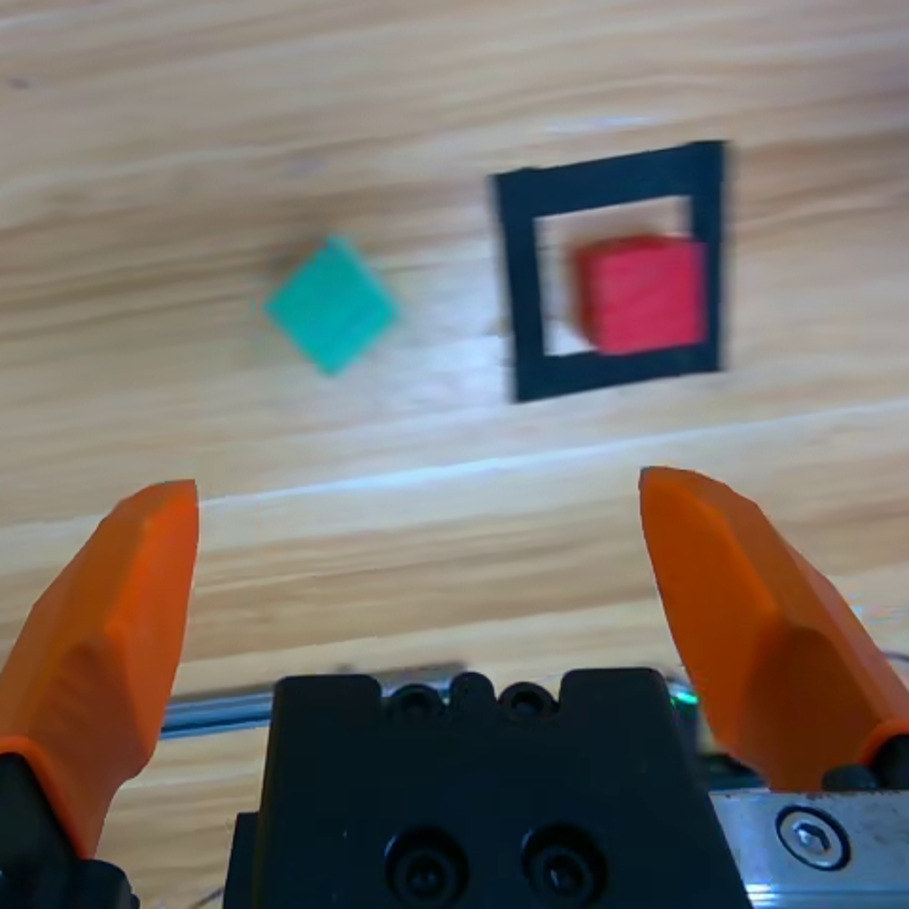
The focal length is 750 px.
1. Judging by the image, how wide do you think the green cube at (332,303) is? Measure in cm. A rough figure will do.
About 4 cm across.
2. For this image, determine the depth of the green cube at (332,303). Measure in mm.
296 mm.
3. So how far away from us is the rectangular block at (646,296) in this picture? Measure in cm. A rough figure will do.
Roughly 30 cm.
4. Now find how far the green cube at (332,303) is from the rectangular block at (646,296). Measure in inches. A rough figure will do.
roughly 5 in
